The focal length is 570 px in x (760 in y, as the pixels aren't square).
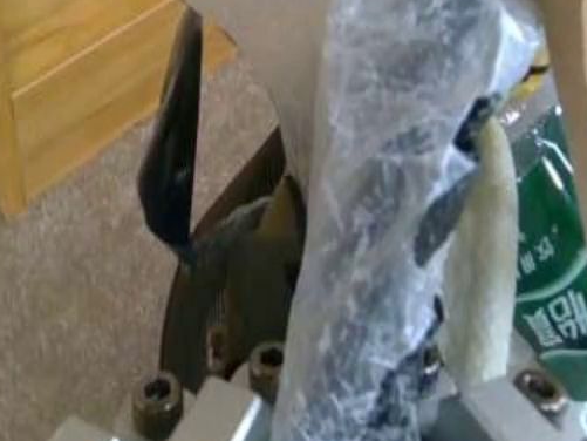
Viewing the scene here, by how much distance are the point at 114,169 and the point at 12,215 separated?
80mm

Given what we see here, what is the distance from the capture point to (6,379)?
349 mm

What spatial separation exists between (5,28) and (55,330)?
0.151m

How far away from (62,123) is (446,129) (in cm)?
36.6

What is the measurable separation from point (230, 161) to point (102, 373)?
17.0 centimetres

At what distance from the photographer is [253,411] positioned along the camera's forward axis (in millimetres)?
90

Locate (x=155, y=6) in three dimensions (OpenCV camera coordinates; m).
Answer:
(-0.103, -0.119, 0.418)

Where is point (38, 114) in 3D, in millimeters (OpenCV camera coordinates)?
(-175, -55, 380)

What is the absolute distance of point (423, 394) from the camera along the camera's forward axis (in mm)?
96

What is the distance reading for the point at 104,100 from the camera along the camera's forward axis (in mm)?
425

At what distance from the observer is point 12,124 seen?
1.193ft

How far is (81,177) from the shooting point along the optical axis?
430 mm

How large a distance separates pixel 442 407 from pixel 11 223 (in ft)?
1.230

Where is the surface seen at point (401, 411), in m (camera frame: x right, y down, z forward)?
(0.017, 0.023, 0.094)

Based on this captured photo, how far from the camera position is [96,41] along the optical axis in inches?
15.54

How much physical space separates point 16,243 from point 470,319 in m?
0.352

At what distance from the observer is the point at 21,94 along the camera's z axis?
363 millimetres

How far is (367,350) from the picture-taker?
3.59 inches
